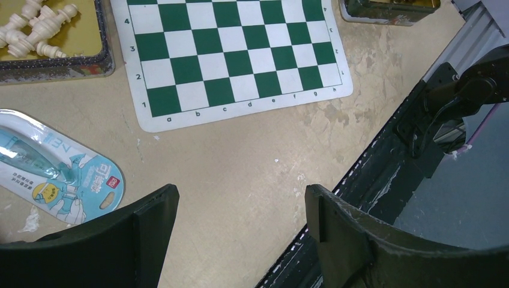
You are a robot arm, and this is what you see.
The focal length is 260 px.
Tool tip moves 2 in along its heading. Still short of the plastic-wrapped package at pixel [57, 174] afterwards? Yes
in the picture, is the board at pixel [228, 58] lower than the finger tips No
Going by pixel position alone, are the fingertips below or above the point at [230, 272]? Above
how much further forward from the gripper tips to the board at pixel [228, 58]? 10.2 in
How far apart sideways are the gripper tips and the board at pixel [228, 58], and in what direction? 1.3 in to the left
